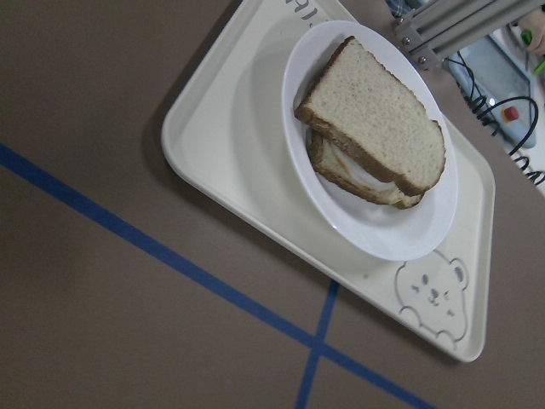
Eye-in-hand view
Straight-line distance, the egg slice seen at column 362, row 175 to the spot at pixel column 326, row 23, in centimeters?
Estimated: 13.5cm.
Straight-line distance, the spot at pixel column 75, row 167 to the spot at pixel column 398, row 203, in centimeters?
Estimated: 27.5cm.
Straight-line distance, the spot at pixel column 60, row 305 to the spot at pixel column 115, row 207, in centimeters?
Estimated: 6.4cm.
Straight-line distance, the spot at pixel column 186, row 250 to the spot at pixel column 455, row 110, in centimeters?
Estimated: 41.8cm.
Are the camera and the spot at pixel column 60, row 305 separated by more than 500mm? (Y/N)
N
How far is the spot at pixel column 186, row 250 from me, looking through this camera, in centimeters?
It's 26.8cm away.
